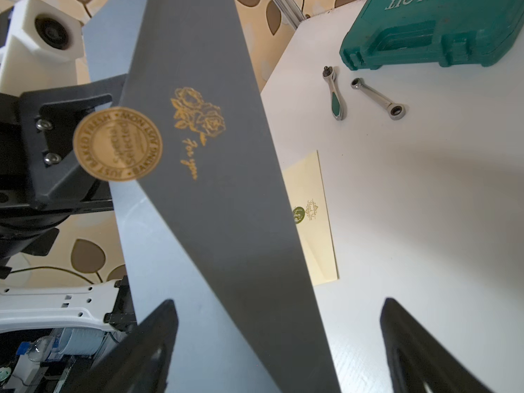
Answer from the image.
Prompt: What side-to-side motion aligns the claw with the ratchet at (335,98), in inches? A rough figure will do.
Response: right by 4

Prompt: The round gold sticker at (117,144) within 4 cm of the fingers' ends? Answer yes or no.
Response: no

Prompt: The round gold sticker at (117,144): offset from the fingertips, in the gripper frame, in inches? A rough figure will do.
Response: left by 3, up by 2, forward by 1

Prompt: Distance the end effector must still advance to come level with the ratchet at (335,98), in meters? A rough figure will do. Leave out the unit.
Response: 0.41

